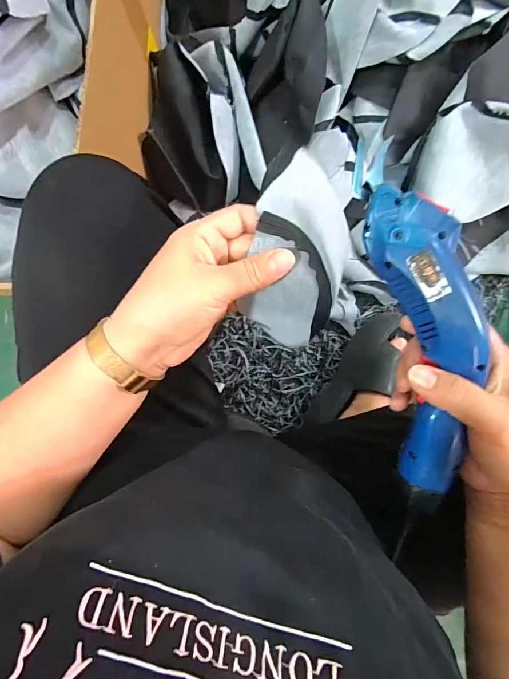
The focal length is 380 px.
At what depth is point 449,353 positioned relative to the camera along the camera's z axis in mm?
237

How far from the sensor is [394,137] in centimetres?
58.9

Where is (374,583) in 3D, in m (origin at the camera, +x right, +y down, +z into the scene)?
(0.071, 0.144, 0.227)

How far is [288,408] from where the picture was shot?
0.713 m

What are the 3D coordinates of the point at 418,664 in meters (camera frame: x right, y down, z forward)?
(0.082, 0.162, 0.191)

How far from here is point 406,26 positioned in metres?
0.535

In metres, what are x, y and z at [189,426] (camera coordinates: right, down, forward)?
(-0.069, 0.093, 0.407)

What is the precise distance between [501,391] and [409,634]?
0.148m

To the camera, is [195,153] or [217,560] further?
[195,153]

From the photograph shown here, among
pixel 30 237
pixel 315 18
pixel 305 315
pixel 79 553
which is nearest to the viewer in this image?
pixel 79 553

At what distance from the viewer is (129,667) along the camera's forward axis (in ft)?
0.520

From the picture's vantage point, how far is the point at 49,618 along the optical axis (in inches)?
6.26

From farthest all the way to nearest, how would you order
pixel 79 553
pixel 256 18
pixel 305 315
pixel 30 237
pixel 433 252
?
1. pixel 256 18
2. pixel 30 237
3. pixel 305 315
4. pixel 433 252
5. pixel 79 553

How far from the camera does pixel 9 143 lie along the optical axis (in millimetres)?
531

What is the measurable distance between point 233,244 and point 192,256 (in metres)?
0.036

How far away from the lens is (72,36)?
488 millimetres

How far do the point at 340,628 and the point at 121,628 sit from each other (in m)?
0.104

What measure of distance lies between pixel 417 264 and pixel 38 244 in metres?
0.308

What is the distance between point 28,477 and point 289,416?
52.1 cm

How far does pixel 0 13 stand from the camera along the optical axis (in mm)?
398

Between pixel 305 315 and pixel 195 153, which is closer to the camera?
pixel 305 315

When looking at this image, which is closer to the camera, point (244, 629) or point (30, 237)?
point (244, 629)

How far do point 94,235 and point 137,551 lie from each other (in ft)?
0.853
